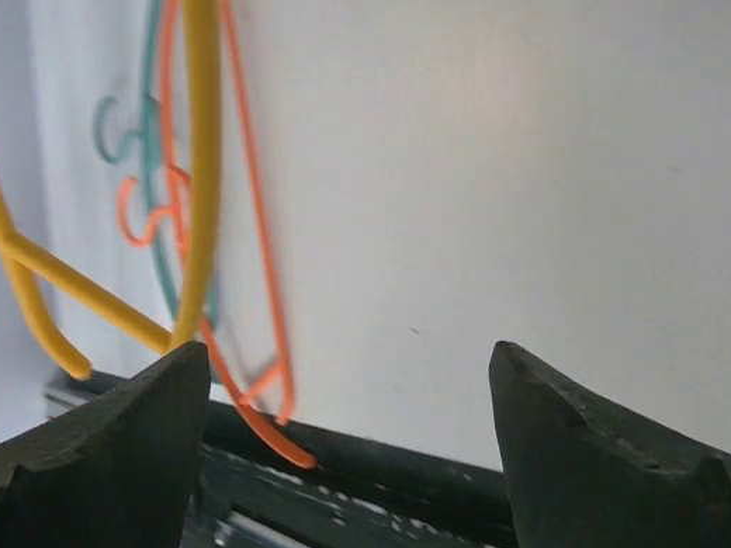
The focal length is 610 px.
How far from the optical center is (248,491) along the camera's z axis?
0.468m

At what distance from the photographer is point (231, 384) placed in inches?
17.94

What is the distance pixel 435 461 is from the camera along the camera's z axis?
0.337 metres

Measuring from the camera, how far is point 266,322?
432 millimetres

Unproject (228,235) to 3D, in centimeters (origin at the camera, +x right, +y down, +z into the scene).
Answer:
(-10.4, -2.9, 45.7)

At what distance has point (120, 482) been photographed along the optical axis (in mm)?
90

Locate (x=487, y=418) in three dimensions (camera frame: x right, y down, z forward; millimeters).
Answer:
(61, 73, 305)

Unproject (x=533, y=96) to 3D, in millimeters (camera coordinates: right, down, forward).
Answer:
(74, -79, 271)

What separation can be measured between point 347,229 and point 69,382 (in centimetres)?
57.2

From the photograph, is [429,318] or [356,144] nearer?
[429,318]

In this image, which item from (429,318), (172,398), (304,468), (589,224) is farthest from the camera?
(304,468)

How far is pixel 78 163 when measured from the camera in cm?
65.7

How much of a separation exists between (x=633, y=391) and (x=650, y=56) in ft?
0.438

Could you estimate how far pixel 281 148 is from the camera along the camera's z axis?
1.317ft

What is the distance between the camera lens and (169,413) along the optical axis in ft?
0.373

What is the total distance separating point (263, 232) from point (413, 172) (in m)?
0.140

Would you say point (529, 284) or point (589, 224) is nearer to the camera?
point (589, 224)

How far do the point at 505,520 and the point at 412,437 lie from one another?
0.215 feet

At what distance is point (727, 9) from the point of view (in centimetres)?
21.5

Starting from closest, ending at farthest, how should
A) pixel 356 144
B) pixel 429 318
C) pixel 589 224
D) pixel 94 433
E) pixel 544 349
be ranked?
pixel 94 433 < pixel 589 224 < pixel 544 349 < pixel 429 318 < pixel 356 144

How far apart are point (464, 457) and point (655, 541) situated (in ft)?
0.851

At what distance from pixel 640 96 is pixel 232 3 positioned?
30.0cm

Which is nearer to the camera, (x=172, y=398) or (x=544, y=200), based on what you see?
(x=172, y=398)
